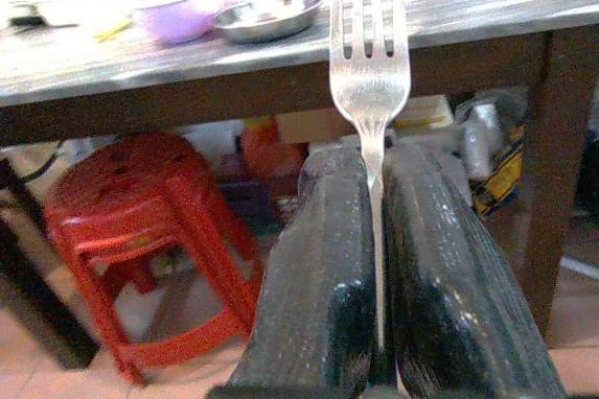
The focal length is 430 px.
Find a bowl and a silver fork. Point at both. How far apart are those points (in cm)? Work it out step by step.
Bowl: pixel (178, 13), depth ≈ 57.4 cm
Silver fork: pixel (370, 88), depth ≈ 11.7 cm
Gap across the image ≈ 27.4 cm
Depth gap = 57.4 - 11.7 = 45.7 cm
Straight-line distance = √(gap across the image² + depth gap²) = √(27.4² + 45.7²) = 53.3 cm
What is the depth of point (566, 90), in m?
0.542
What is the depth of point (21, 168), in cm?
114.0
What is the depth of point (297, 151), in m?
1.195
